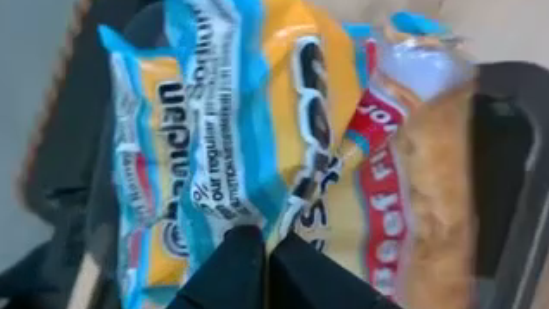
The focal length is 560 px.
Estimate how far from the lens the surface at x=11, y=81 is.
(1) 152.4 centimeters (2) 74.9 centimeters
1
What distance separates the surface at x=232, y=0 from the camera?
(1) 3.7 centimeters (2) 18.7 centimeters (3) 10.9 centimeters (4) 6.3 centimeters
3
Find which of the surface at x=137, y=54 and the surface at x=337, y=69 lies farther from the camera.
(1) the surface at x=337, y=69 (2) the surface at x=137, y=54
2
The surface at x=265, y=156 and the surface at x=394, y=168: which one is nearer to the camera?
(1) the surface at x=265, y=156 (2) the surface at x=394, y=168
1
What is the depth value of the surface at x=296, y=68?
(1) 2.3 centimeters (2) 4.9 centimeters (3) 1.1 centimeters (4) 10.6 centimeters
4
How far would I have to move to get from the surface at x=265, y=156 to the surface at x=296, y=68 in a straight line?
1.8 centimeters
